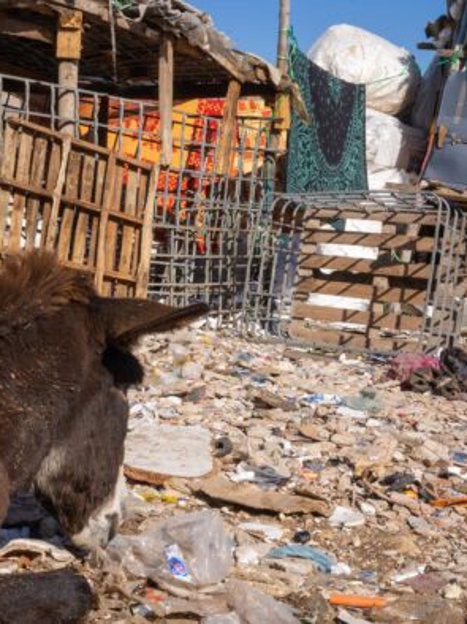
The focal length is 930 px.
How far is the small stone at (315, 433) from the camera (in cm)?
674.2
